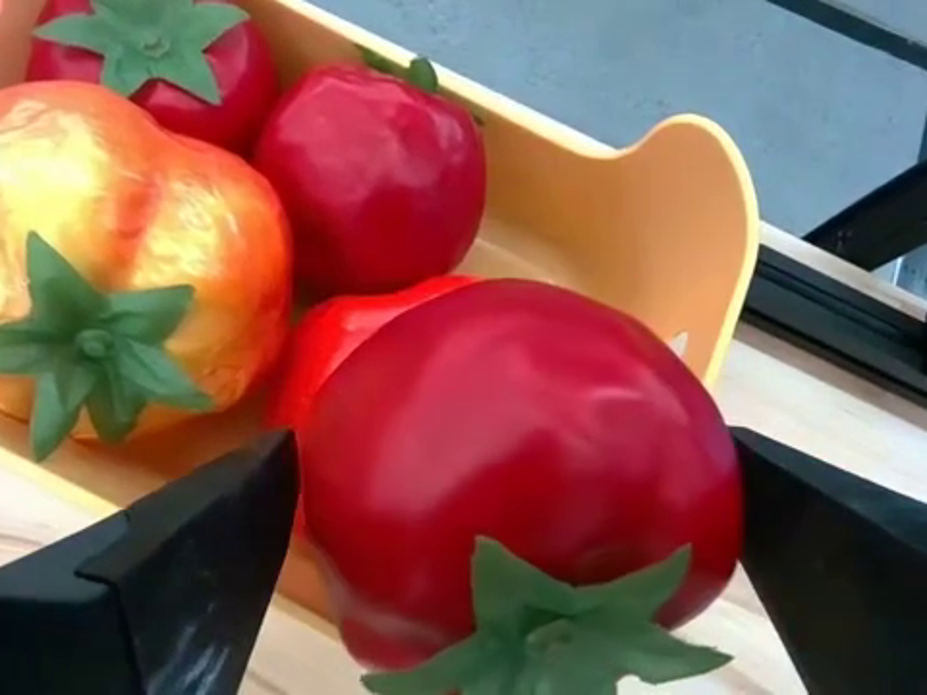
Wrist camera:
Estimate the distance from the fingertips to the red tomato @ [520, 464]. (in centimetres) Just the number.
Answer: 2.8
